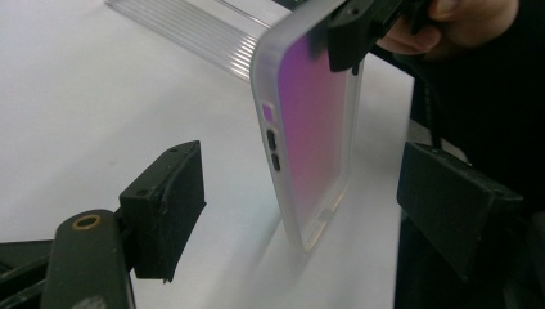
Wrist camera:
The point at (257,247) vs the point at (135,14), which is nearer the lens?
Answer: The point at (257,247)
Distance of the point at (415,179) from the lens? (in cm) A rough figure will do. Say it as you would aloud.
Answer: Eight centimetres
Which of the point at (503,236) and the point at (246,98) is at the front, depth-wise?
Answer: The point at (503,236)
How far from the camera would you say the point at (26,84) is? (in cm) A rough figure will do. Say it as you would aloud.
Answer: Twenty-three centimetres
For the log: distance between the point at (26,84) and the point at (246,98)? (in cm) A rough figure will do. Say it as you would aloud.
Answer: Nineteen centimetres
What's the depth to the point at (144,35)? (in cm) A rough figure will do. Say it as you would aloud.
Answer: Thirty-two centimetres
